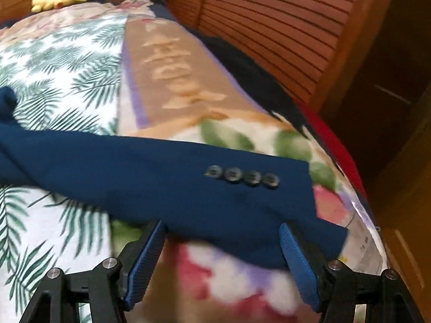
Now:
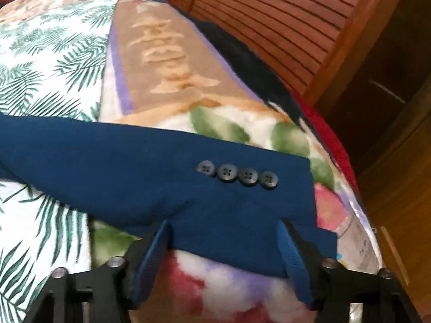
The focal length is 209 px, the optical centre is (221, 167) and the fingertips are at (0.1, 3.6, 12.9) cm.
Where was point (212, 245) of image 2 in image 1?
[218, 239]
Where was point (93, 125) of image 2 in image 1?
[110, 138]
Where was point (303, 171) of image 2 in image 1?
[303, 174]
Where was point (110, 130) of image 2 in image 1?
[125, 142]
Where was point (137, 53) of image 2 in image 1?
[149, 71]
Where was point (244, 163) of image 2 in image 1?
[248, 166]
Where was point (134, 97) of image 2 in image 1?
[148, 112]
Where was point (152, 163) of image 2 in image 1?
[166, 168]
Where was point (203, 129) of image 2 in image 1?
[212, 139]
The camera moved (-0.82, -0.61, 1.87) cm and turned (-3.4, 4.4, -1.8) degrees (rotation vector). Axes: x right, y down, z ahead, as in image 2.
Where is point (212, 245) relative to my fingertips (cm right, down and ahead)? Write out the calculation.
In image 1: (218, 239)
Lens distortion: small
Corrected for the turn = (218, 239) rotated by (3.4, -4.4, 1.8) degrees = (200, 225)
Disparity in y = 225 - 245 = -20 px
Pixels from centre = 225 - 167 = 58 px
Depth = (focal length * move down - pixels from centre * move ahead) / disparity = (209 * (-0.61) - 58 * 1.87) / (-20) = (-127.49 - 108.46) / (-20) = -235.95 / (-20) = 11.8 cm
Right of the camera ≈ -0.6 cm
Down from the camera ≈ 4.7 cm
From the fingertips = (right, down, depth) - fingertips = (-0.6, 4.7, 11.8) - (0.1, 3.6, 12.9) = (-0.7, 1.1, -1.1) cm
Between the fingers? yes
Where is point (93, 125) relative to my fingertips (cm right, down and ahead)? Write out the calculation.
In image 1: (110, 138)
Lens distortion: too large to triangulate
Depth ≈ 13.8 cm
Right of the camera ≈ -10.0 cm
Down from the camera ≈ -3.3 cm
From the fingertips = (right, down, depth) - fingertips = (-10.0, -3.3, 13.8) - (0.1, 3.6, 12.9) = (-10.1, -6.9, 0.9) cm
Between the fingers? no
